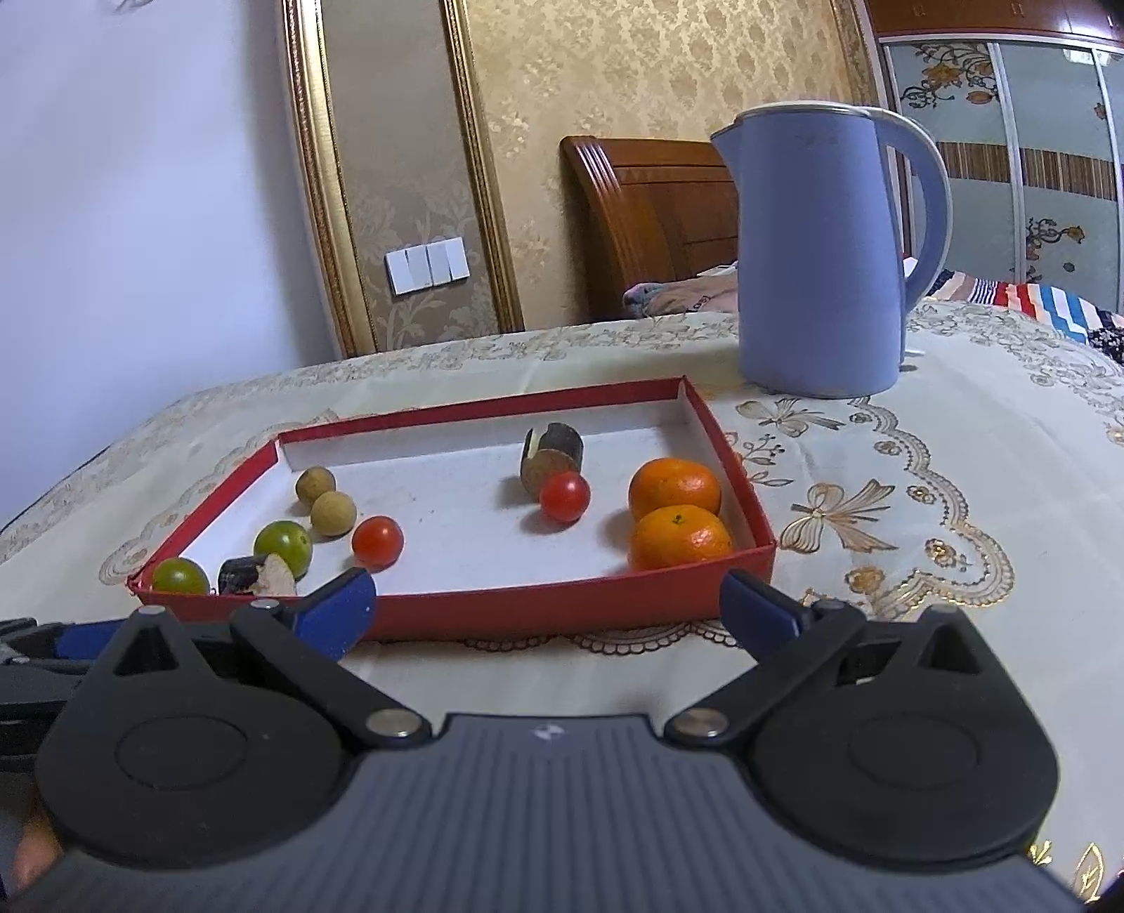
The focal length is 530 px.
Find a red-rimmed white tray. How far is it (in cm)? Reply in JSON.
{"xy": [485, 565], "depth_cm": 25.2}
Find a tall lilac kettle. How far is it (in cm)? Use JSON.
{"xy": [825, 293], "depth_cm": 34.3}
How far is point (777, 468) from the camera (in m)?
0.290
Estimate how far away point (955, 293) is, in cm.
142.7
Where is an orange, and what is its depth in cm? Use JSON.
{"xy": [681, 534], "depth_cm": 19.9}
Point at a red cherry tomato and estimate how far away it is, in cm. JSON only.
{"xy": [563, 498], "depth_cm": 26.5}
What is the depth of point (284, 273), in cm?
94.7
